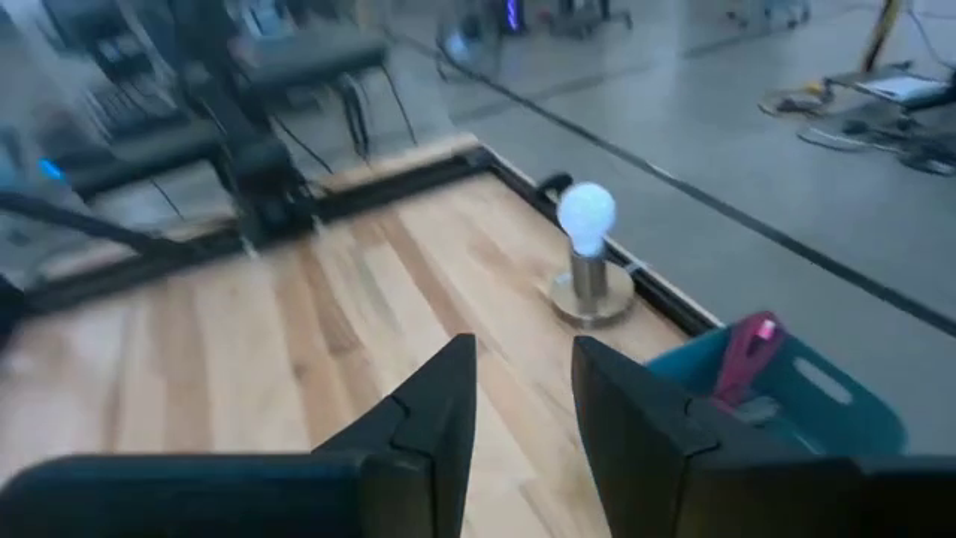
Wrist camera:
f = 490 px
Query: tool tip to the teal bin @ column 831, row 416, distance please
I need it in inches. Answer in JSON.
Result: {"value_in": 16}
